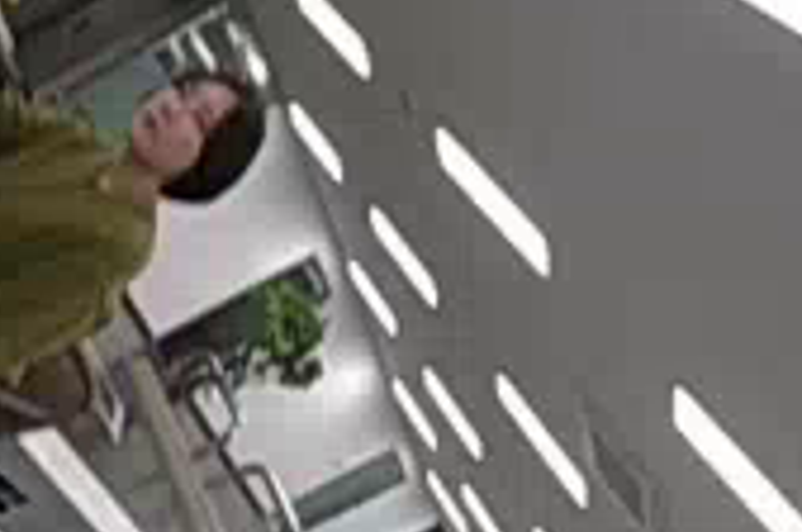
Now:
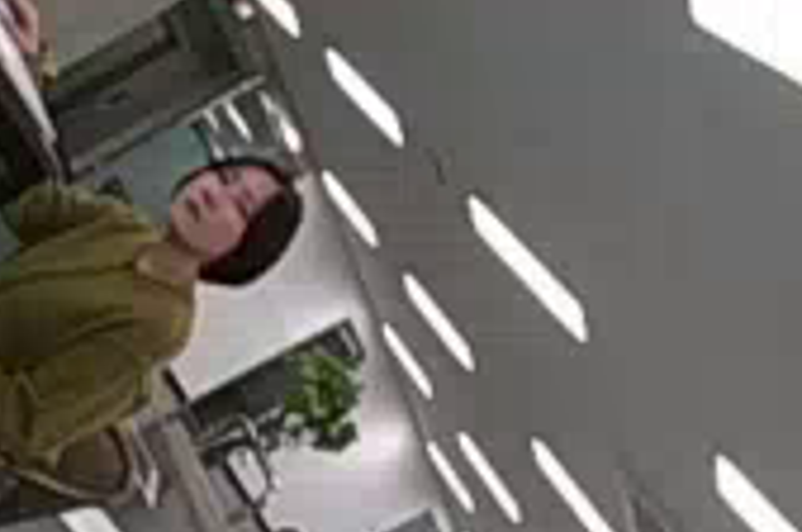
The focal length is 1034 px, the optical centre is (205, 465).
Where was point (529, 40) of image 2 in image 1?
out of view
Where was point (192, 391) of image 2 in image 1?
[157, 328]
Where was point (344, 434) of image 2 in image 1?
[309, 371]
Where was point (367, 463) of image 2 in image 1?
[333, 401]
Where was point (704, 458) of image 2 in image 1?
[664, 390]
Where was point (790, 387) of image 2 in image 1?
[746, 318]
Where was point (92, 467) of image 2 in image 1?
[55, 392]
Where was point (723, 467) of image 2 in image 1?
[682, 400]
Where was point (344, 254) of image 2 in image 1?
[311, 190]
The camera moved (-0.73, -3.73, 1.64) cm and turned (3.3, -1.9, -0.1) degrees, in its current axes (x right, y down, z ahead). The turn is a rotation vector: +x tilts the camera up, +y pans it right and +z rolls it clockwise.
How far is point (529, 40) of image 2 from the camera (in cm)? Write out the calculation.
Match in image 1: out of view, so can't triangulate
Estimated depth ≈ 456.1 cm
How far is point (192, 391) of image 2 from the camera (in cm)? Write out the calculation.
Match in image 1: (157, 328)
Lens distortion: small
With the camera's turn undone = (157, 328) rotated by (-3.3, 1.9, 0.1) degrees = (192, 388)
Parallax in y = 388 − 391 = -3 px, too small to triangulate
Estimated depth ≈ 849.4 cm
